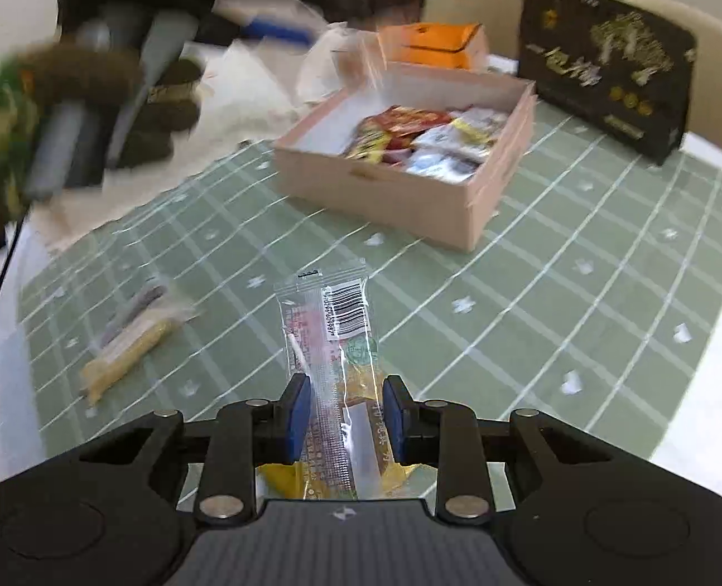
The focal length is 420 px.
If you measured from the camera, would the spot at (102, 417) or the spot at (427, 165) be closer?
spot at (102, 417)
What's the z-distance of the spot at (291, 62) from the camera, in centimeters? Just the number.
54.8
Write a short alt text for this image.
A robot gripper's view of packaged snacks and a box of packets on a green checked tablecloth.
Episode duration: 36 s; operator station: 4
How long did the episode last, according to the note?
The episode lasted 36 s.
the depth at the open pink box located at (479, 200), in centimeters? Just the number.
30.2
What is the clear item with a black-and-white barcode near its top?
A plastic packet
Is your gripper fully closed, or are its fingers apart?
Open, with fingers apart
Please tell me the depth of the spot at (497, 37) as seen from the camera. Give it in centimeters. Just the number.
100.8
